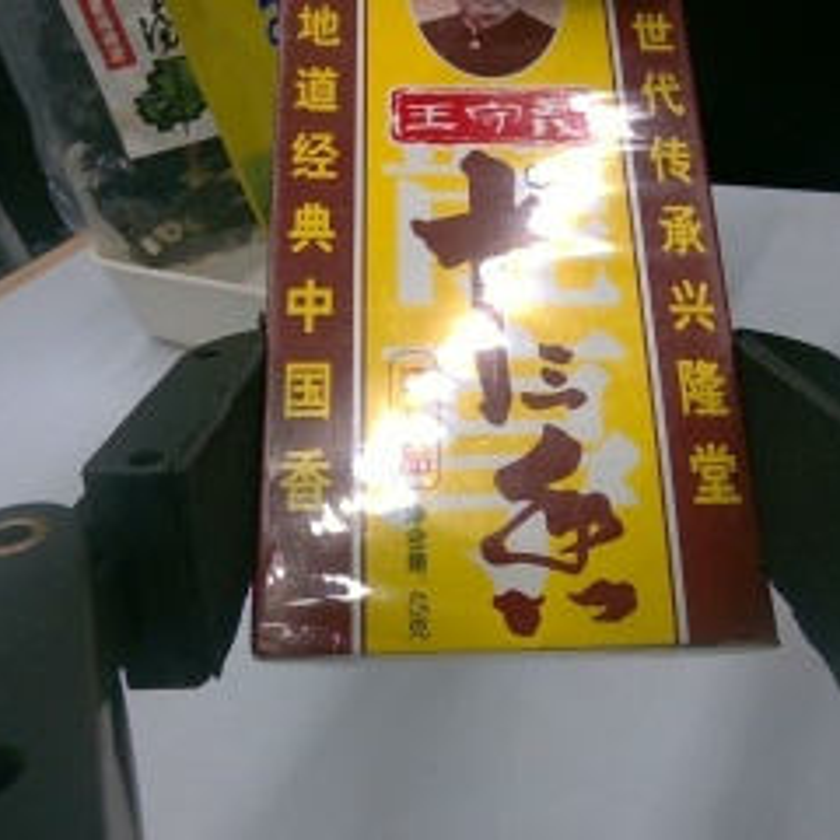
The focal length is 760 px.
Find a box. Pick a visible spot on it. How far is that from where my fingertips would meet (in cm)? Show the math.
Where the fingertips would meet: at (518, 434), depth ≈ 11.2 cm
Box: at (509, 498), depth ≈ 8.1 cm
Ahead = object depth - fingertip depth = 8.1 - 11.2 = -3.1 cm
Right of the fingertips ≈ -0.4 cm
Down from the fingertips ≈ 0.6 cm
Total distance = √(ahead² + right² + down²) = √((-3.1)² + (-0.4)² + 0.6²) = 3.2 cm
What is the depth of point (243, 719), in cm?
21.1
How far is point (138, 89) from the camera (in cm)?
32.0
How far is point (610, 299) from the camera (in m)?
0.089
